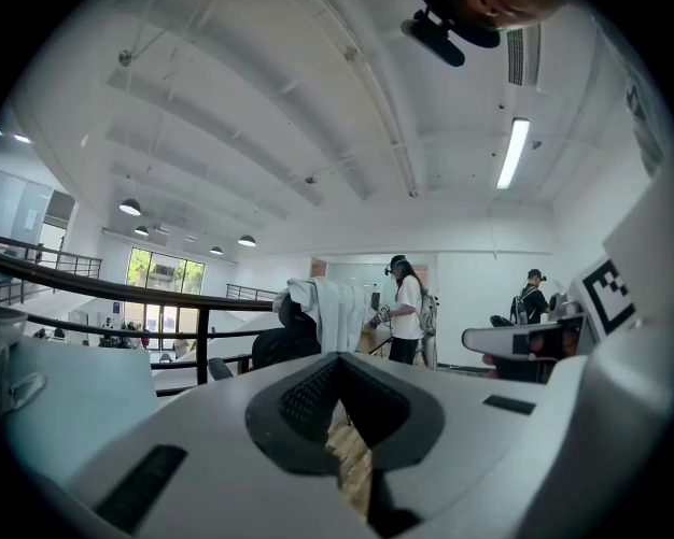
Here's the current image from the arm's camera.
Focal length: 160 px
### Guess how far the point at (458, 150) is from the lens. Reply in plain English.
From the lens, the point at (458, 150) is about 182.9 centimetres away.

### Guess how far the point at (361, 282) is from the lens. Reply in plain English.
From the lens, the point at (361, 282) is about 557.1 centimetres away.

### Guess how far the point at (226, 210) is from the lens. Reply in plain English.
From the lens, the point at (226, 210) is about 462.5 centimetres away.

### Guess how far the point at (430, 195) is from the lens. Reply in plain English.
From the lens, the point at (430, 195) is about 289.4 centimetres away.

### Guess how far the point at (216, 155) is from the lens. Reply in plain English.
From the lens, the point at (216, 155) is about 264.0 centimetres away.

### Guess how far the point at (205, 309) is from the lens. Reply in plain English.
From the lens, the point at (205, 309) is about 76.2 centimetres away.

